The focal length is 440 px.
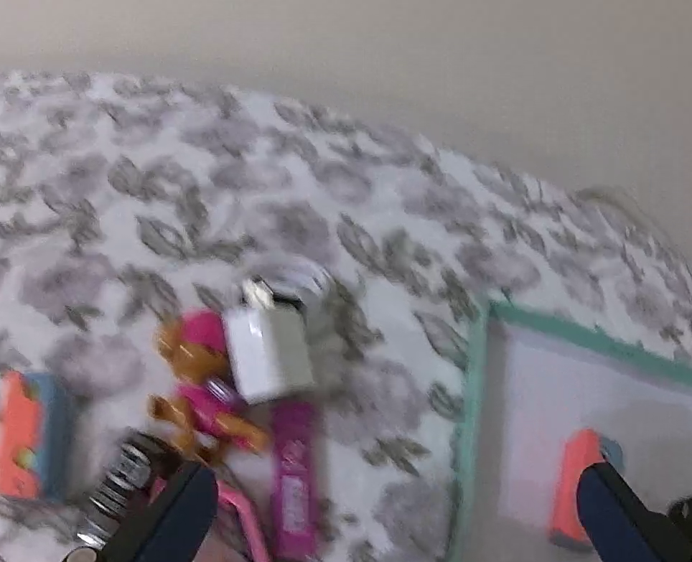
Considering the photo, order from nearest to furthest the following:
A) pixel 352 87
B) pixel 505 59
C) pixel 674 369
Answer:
pixel 674 369 < pixel 505 59 < pixel 352 87

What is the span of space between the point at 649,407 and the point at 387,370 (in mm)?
203

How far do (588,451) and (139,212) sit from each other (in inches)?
13.55

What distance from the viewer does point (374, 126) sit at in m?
0.434

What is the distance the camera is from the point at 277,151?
0.381 m

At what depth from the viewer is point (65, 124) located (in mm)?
381

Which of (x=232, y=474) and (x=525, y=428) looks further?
(x=525, y=428)

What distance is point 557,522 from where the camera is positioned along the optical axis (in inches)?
7.46

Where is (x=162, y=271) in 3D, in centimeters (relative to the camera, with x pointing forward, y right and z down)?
(27.6, -12.2, -0.9)

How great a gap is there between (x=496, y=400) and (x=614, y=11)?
1.279 ft

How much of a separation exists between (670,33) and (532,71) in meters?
0.161

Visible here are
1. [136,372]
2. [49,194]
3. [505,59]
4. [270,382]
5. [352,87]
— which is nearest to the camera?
[270,382]

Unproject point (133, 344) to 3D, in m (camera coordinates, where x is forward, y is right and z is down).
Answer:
(0.238, -0.126, 0.034)

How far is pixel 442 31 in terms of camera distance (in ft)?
1.281

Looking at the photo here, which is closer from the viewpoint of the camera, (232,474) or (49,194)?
(232,474)

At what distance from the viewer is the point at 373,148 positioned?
40.5cm

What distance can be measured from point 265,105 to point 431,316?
11.41 inches

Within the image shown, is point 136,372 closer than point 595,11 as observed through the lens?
Yes

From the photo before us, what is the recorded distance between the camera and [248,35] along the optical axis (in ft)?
1.436

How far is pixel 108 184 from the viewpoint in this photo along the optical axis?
0.326 m

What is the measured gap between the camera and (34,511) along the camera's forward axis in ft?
0.537

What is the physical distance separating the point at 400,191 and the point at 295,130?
12.4cm

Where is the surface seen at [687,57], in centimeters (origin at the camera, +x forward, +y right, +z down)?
(31.0, 33.5, -25.0)
